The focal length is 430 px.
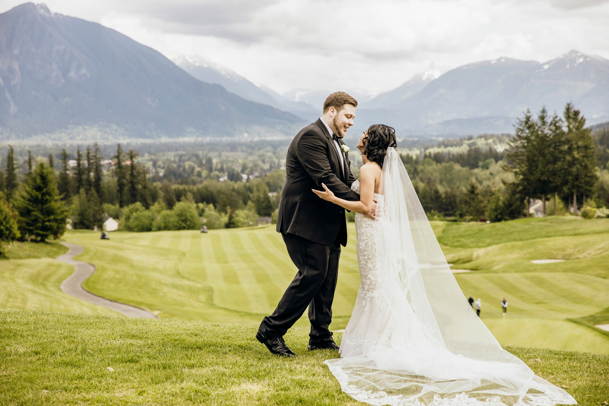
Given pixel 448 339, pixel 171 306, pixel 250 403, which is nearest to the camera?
pixel 250 403

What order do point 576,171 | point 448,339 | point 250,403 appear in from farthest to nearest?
1. point 576,171
2. point 448,339
3. point 250,403

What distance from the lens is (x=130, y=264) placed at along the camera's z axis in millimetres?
34531

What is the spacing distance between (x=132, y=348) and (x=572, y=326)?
1406 centimetres

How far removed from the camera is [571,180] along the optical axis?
52531 mm

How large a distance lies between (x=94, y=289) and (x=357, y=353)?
81.7ft

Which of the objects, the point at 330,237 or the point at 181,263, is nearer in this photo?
the point at 330,237

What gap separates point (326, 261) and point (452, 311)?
1.64 m

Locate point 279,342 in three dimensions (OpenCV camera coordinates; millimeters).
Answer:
(-311, 1746, 5352)

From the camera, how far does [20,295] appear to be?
62.0 feet

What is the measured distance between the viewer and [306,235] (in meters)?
5.24

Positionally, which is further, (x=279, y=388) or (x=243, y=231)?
(x=243, y=231)

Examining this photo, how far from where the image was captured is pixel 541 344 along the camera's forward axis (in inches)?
506

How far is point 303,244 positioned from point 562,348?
10.7 metres

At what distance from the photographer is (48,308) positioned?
56.5 ft

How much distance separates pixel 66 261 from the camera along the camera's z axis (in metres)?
34.8

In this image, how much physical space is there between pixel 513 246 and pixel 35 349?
119ft

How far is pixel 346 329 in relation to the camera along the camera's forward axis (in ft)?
18.3

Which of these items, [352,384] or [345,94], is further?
[345,94]

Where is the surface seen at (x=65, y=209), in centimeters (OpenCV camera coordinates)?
(-2426, 65, 4325)

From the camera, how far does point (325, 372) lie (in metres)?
4.68

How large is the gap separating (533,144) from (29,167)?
271 ft

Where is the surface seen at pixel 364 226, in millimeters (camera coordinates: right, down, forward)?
(788, 310, 5562)
